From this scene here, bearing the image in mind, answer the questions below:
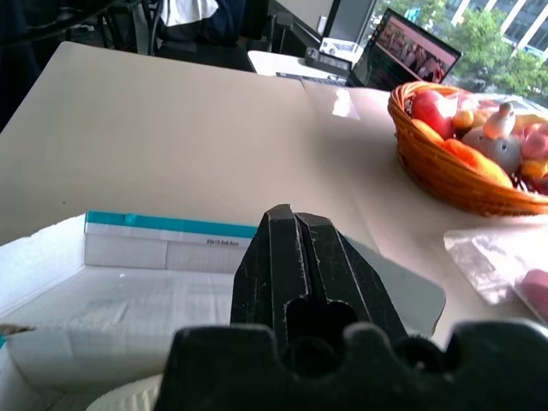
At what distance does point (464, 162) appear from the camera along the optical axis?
1.278ft

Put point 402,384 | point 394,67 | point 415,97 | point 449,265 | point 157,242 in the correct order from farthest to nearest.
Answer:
1. point 394,67
2. point 415,97
3. point 449,265
4. point 157,242
5. point 402,384

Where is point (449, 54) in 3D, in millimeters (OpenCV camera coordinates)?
(372, -312, 697)

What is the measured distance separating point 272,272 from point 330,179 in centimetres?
35.1

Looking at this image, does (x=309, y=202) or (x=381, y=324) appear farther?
(x=309, y=202)

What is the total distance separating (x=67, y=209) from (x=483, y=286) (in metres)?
0.39

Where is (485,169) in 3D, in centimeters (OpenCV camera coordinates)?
(24.5, -4.0, 38.3)

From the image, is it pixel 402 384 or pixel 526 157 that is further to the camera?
pixel 526 157

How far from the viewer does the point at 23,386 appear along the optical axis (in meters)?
0.15

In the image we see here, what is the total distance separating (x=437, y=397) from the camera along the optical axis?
1.63 inches

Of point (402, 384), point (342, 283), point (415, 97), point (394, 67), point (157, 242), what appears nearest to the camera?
point (402, 384)

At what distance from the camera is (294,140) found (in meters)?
0.46

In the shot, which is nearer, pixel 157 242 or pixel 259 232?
pixel 259 232

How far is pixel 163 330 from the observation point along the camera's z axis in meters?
0.17

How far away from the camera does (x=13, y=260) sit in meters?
0.18

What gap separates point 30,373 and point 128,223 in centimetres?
11.3

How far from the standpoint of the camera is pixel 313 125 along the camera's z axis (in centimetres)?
50.3

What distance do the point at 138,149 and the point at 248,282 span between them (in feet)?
1.11

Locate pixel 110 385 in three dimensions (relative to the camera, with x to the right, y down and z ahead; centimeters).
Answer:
(-7.9, 8.9, 16.5)

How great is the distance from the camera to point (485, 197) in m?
0.37

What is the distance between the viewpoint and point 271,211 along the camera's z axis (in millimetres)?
86

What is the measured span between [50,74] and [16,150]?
0.550 ft
